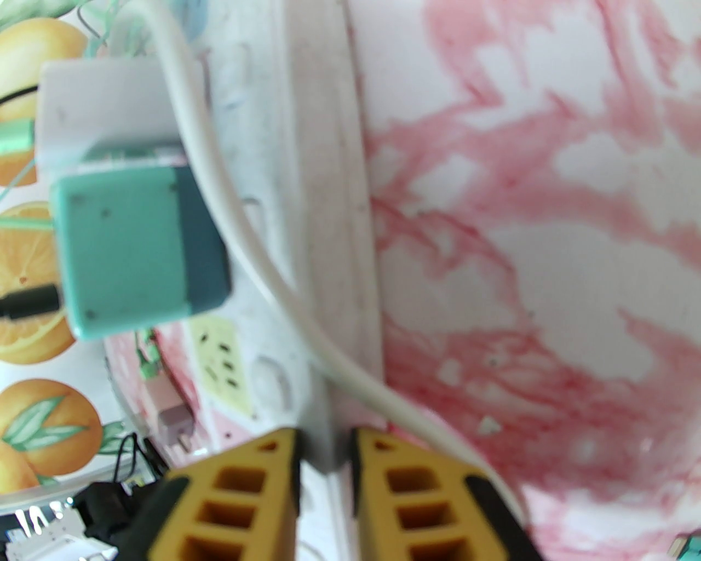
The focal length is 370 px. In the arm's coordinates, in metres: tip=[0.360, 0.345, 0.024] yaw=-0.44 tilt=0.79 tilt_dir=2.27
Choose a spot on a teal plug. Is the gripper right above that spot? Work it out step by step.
Teal plug: pixel (142, 256)
Spot straight below the gripper: (337, 446)
Gap right in the picture ≈ -0.033 m
Gap up in the picture ≈ 0.053 m
Picture right, in the arm's axes = (cos(yaw), sin(yaw)) = (cos(-0.44), sin(-0.44)) = (0.905, -0.426)
Picture up, in the arm's axes = (-sin(yaw), cos(yaw)) = (0.426, 0.905)
Move = gap right · picture right + gap up · picture up = -0.033 · (0.905, -0.426) + 0.053 · (0.426, 0.905) = (-0.007, 0.062) m
New position = tip + move = (0.360, 0.345) + (-0.007, 0.062) = (0.353, 0.407) m
Distance to move = √((-0.007)² + 0.062²) = 0.062 m
Lined up (within 0.02 m)? 0.062 ≥ 0.02, so no
